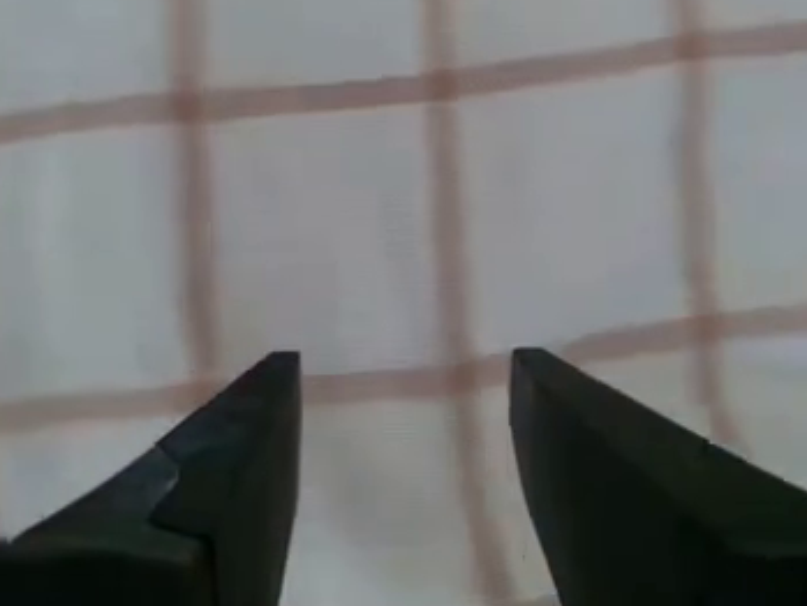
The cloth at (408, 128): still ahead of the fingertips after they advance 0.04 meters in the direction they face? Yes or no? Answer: Yes.
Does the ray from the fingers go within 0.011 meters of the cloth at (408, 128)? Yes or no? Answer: No.
